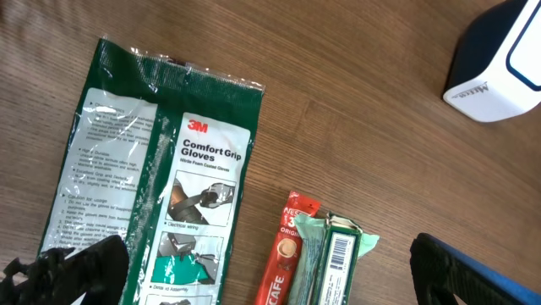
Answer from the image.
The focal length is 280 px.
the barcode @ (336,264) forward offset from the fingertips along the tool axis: 2.9 in
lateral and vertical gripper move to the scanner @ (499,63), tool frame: Right: 9.2 in, up: 1.3 in
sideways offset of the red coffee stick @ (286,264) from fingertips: Right: 0.5 in
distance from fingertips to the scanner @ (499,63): 12.8 in
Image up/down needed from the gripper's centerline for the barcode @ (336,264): Down
